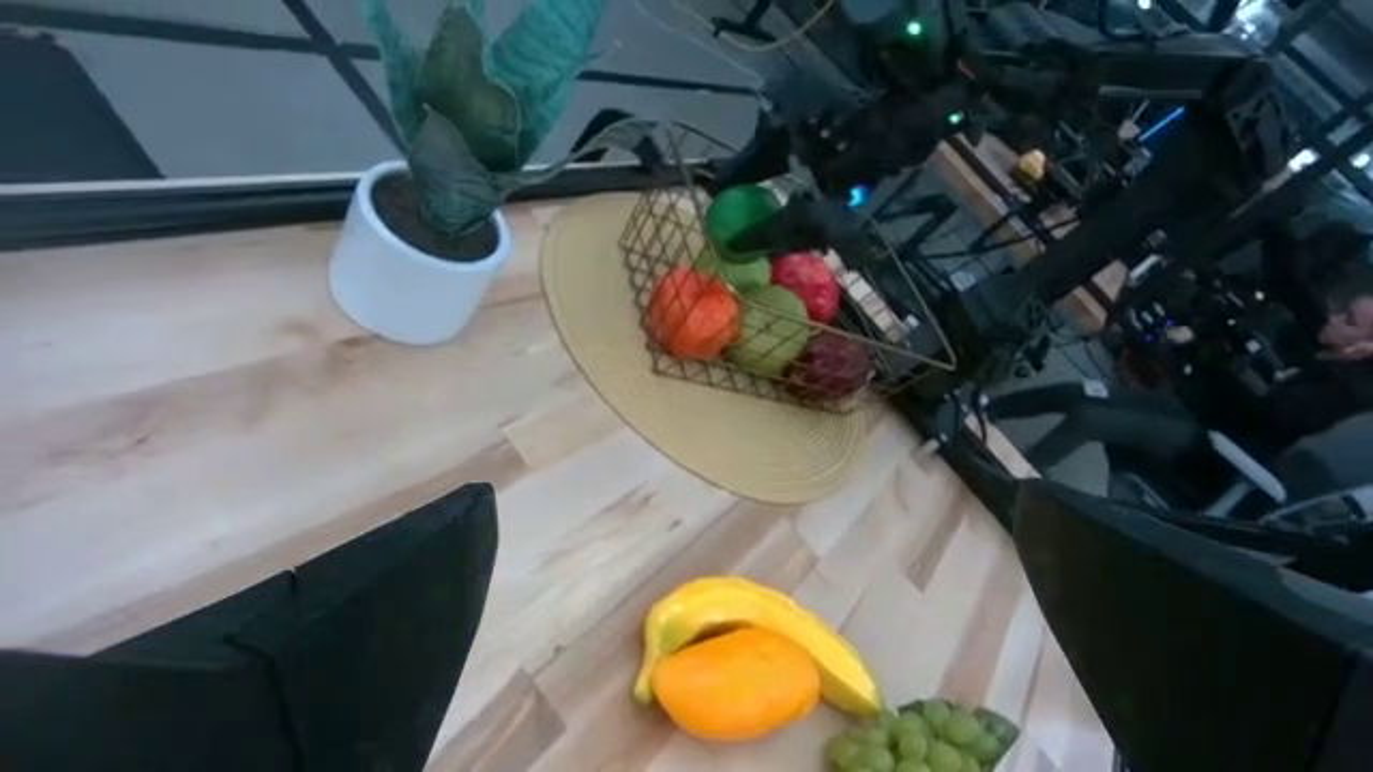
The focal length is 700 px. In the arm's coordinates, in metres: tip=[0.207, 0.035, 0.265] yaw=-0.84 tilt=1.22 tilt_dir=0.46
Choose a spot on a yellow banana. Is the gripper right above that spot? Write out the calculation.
Yellow banana: pixel (717, 603)
Spot straight below the gripper: below the image
Offset right in the image ≈ 0.181 m
Offset up in the image ≈ 0.148 m
Image right, in the arm's axes = (cos(yaw), sin(yaw)) = (cos(-0.84), sin(-0.84)) = (0.667, -0.745)
Image up, in the arm's axes = (-sin(yaw), cos(yaw)) = (0.745, 0.667)
Move = offset right × image right + offset up × image up = 0.181 × (0.667, -0.745) + 0.148 × (0.745, 0.667) = (0.231, -0.036) m
Target = tip + move = (0.207, 0.035) + (0.231, -0.036) = (0.438, -0.001) m
Distance to move = √(0.231² + (-0.036)²) = 0.234 m
Lined up (within 0.02 m)? 0.234 ≥ 0.02, so no
